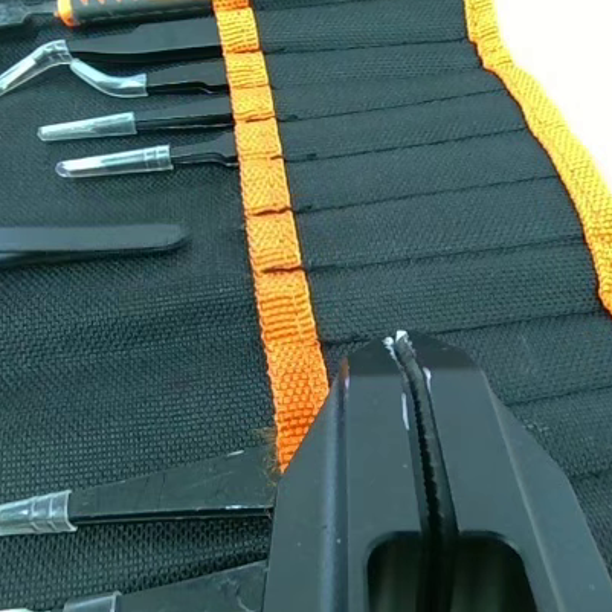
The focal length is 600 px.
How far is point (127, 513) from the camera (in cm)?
9.3
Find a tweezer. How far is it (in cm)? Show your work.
Position in the image: (197, 113)
Endpoints: (47, 140), (230, 109)
Apparent span = √((230 - 47)² + (140 - 109)²) = 186 px
True span ≈ 4.6 cm
Depth = focal length × true span / apparent span = 600 × 4.6 / 186 = 14.8 cm
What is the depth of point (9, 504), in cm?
9.5
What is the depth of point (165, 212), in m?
0.130
